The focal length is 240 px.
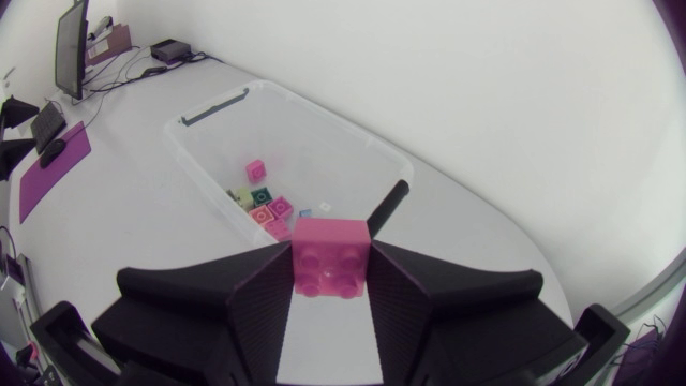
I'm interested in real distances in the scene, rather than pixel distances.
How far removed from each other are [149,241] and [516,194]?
2.552 ft

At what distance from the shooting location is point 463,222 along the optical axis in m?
0.467

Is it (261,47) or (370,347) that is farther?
(261,47)

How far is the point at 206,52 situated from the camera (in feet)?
2.637

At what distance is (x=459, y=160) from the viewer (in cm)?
52.5

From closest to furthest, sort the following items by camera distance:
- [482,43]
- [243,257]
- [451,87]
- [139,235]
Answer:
[243,257] → [139,235] → [482,43] → [451,87]

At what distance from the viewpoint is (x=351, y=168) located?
339 millimetres

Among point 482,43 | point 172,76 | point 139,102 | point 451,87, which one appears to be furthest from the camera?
point 172,76

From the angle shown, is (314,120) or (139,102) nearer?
(314,120)

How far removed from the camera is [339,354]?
275 millimetres

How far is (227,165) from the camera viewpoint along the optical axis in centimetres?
40.3

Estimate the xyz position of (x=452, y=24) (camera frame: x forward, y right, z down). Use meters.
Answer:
(0.358, 0.230, -0.302)

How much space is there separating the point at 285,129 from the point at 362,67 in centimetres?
28.1

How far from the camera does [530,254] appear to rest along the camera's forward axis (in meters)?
0.434

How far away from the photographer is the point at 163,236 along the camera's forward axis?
33.5cm

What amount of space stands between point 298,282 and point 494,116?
0.508m

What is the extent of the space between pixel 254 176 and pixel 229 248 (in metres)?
0.138

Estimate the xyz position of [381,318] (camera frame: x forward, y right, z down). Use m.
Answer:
(0.074, 0.017, 0.048)

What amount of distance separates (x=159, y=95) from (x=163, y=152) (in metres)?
0.303

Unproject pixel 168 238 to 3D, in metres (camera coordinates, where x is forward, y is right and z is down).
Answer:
(0.335, -0.277, 0.098)

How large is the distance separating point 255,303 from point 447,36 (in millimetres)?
514

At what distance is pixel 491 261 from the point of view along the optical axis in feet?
1.351

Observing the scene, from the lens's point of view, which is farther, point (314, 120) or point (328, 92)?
point (328, 92)
